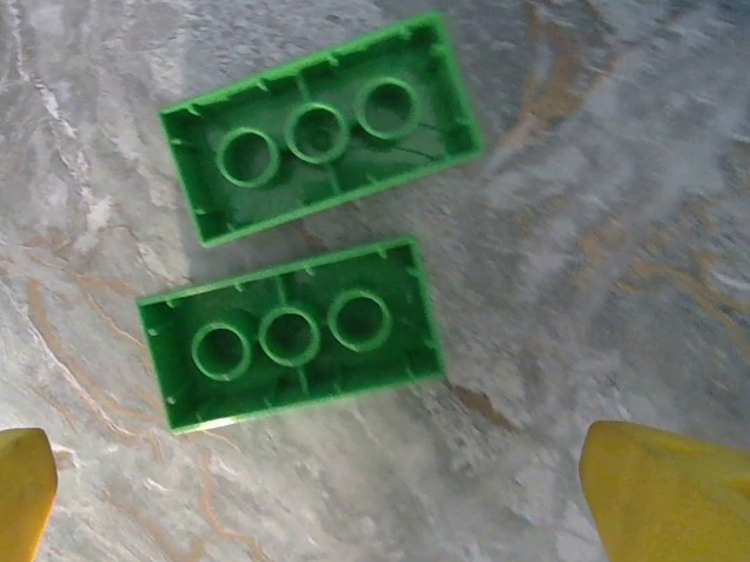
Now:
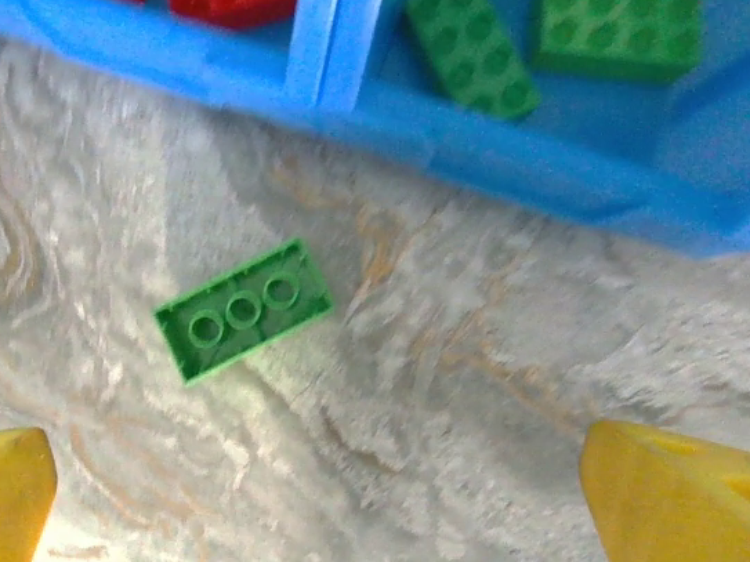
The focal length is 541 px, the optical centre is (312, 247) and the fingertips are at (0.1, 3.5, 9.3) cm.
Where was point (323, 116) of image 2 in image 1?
out of view
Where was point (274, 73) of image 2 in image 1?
out of view
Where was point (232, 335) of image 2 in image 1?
[291, 175]
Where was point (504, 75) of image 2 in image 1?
out of view
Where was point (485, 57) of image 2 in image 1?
out of view
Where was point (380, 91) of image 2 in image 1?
out of view
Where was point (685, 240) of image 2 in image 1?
out of view
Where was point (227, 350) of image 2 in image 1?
[279, 199]
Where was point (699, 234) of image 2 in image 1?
out of view
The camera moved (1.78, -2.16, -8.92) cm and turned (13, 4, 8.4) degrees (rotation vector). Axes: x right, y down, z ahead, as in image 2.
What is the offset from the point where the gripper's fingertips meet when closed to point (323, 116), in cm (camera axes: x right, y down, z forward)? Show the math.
In image 1: out of view, so can't triangulate
Estimated depth ~ 18.6 cm
Right of the camera = (x - centre x) * depth / focal length = (323 - 312) * 18.6 / 541 = 0.4 cm
Down from the camera = (y - centre y) * depth / focal length = (116 - 247) * 18.6 / 541 = -4.5 cm
From the fingertips = (right, down, depth) - fingertips = (0.4, -4.5, 18.6) - (0.1, 3.5, 9.3) = (0.3, -8.0, 9.3) cm
Between the fingers? no
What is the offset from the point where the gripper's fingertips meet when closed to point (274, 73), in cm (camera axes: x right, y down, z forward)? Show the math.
In image 1: out of view, so can't triangulate
Estimated depth ~ 18.2 cm
Right of the camera = (x - centre x) * depth / focal length = (274 - 312) * 18.2 / 541 = -1.3 cm
Down from the camera = (y - centre y) * depth / focal length = (73 - 247) * 18.2 / 541 = -5.9 cm
From the fingertips = (right, down, depth) - fingertips = (-1.3, -5.9, 18.2) - (0.1, 3.5, 9.3) = (-1.4, -9.4, 8.9) cm
Between the fingers? no
